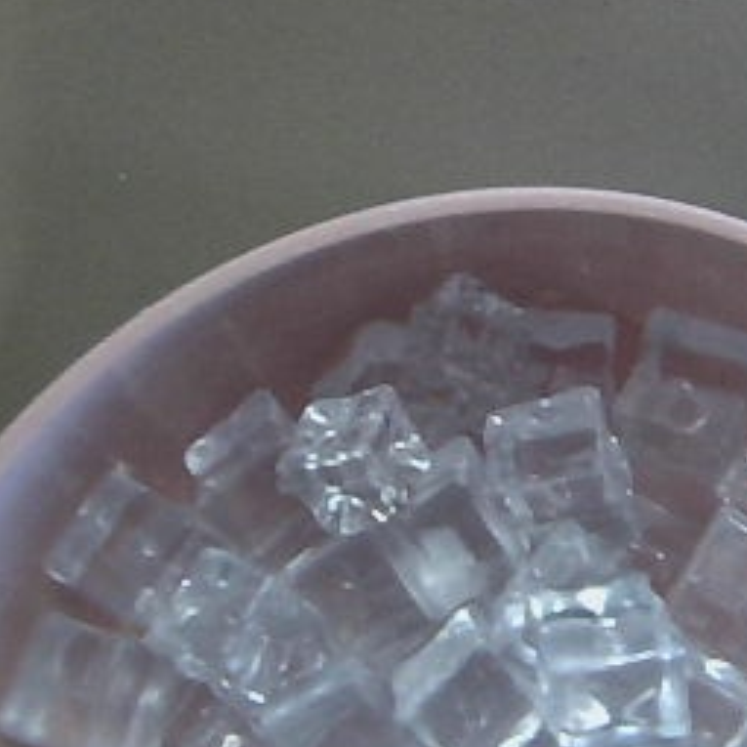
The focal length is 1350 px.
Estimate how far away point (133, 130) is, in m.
0.29
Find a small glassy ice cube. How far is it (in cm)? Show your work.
Position in the image: (121, 537)
Edge pixels: (84, 599), (156, 493)
Size in pixels = sqrt((156 - 84)^2 + (599 - 493)^2) = 128 px
Actual size: about 2.2 cm
Depth = focal length * actual size / size in pixels = 1350 * 2.2 / 128 = 23.2 cm
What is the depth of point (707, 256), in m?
0.22
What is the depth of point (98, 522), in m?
0.24
